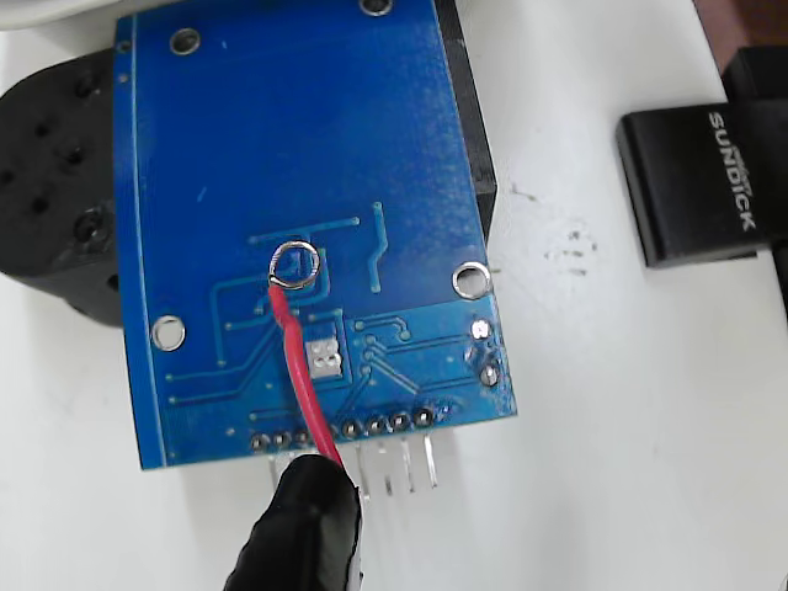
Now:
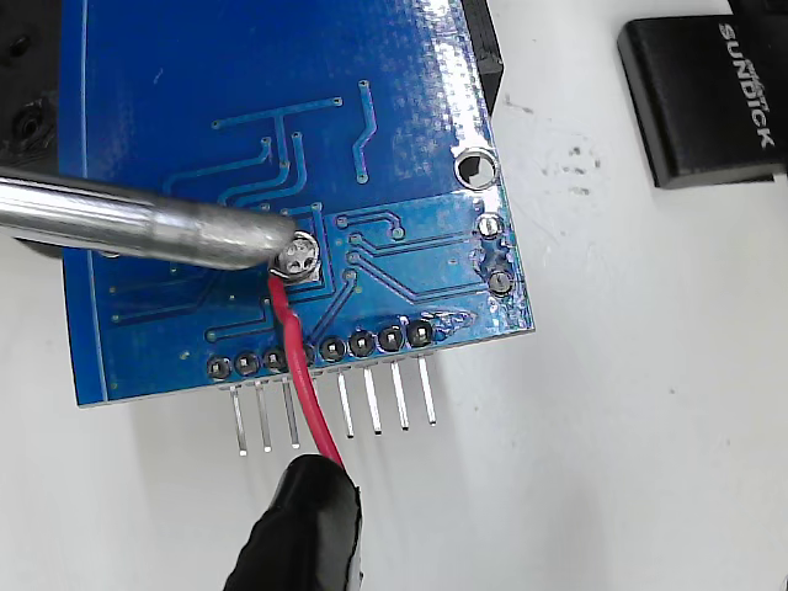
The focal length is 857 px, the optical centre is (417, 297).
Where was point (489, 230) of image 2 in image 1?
[480, 334]
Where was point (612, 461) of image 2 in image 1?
[600, 510]
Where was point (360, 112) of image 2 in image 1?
[373, 231]
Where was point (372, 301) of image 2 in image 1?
[383, 391]
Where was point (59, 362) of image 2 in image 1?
[117, 420]
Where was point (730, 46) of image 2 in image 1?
[719, 134]
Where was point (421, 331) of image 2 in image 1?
[423, 416]
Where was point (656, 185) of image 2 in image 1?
[647, 265]
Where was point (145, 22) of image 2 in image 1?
[189, 142]
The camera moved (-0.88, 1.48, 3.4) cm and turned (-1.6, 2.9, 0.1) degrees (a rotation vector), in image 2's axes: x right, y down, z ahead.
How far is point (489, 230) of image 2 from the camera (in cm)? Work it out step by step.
In image 1: (480, 334)
Lens distortion: small
Without the rotation = (480, 334) rotated by (1.6, -2.9, -0.1) degrees = (437, 310)
Disparity in y = 310 − 230 = 80 px
Pixels from centre = 310 − 297 = 13 px
Depth = (focal length × move down − pixels from centre × move ahead) / disparity = (857 × 1.48 − 13 × 3.4) / 80 = (1268.36 − 44.2) / 80 = 1224.16 / 80 = 15.3 cm
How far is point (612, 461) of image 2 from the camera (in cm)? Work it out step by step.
In image 1: (600, 510)
Lens distortion: too large to triangulate
Estimated depth ≈ 22.5 cm
